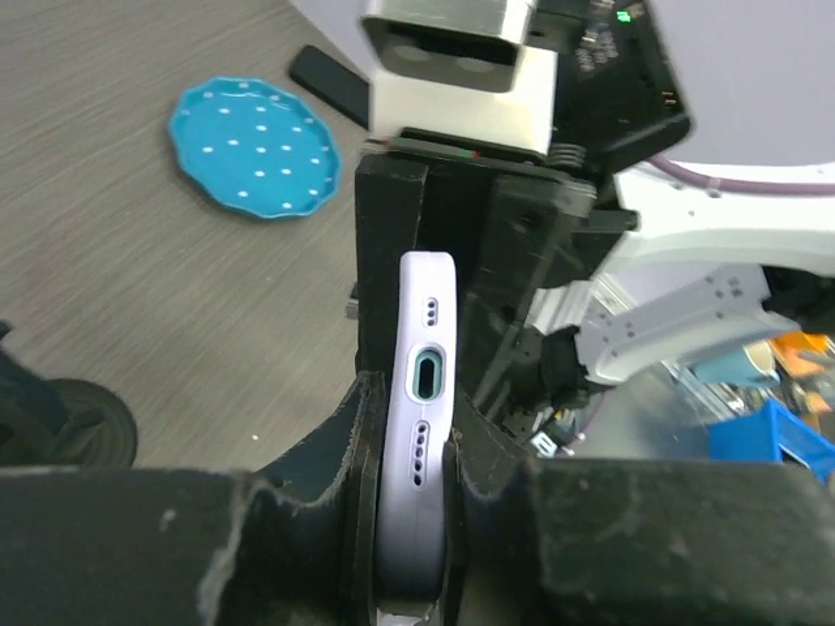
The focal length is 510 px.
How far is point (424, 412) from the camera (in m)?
0.095
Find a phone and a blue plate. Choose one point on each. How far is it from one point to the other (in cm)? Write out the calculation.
Phone: at (410, 551), depth ≈ 8.4 cm
Blue plate: at (251, 142), depth ≈ 60.7 cm
Offset across the image ≈ 31.5 cm
Depth offset = 60.7 − 8.4 = 52.3 cm
Distance = √(offset across the image² + depth offset²) = √(31.5² + 52.3²) = 61.1 cm
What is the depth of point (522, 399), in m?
0.643
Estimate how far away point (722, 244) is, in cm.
31.3
